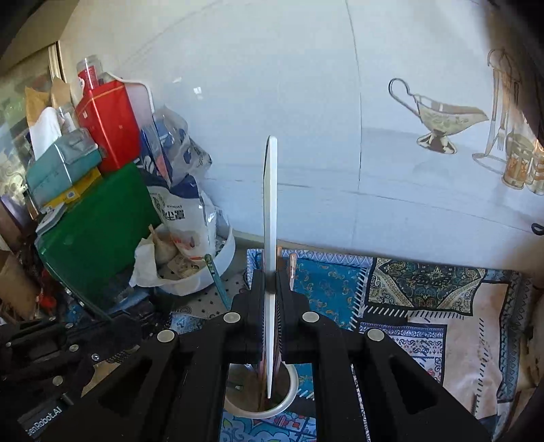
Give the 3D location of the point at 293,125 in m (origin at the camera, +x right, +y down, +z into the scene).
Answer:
(0.035, -0.127, 0.246)

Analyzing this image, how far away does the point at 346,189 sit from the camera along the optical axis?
0.275 m

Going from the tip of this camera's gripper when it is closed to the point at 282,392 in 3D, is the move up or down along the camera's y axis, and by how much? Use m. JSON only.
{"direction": "down", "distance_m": 0.150}

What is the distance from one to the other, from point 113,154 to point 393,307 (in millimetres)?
605

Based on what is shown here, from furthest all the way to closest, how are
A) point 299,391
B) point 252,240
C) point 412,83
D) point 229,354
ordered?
point 252,240 → point 299,391 → point 412,83 → point 229,354

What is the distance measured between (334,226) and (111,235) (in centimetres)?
42.2

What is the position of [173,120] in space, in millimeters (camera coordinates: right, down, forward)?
(-135, -153, 259)

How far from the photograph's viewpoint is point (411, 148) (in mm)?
192

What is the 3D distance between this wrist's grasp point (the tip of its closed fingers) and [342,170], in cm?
19.7

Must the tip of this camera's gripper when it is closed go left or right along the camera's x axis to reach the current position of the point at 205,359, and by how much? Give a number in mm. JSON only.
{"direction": "left", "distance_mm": 21}

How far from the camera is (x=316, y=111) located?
22.0 cm

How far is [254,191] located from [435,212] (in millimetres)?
292

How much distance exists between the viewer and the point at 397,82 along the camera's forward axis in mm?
151

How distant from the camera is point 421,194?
8.75 inches

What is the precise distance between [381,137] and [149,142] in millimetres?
285

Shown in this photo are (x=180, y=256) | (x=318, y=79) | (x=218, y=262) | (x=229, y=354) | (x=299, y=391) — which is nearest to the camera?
(x=229, y=354)

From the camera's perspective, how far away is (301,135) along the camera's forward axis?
0.251m

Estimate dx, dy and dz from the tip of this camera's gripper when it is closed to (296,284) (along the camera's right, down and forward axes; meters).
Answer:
(0.056, 0.075, 0.248)

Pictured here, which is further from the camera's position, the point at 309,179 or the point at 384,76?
the point at 309,179

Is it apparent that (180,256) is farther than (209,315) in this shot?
Yes

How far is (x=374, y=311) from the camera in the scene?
0.989 feet

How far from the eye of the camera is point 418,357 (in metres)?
0.214

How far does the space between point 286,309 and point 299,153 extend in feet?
0.761

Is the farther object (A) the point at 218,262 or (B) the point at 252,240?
(B) the point at 252,240

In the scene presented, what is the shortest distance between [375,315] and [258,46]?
43.0 centimetres

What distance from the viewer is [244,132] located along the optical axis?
282 millimetres

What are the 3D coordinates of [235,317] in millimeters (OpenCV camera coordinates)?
(-12, 37, 77)
